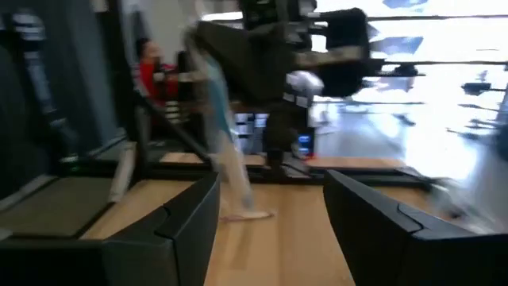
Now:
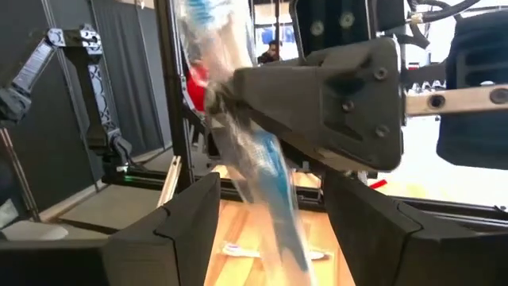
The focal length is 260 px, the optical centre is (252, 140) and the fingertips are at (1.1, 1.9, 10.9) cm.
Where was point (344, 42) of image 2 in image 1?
[265, 23]
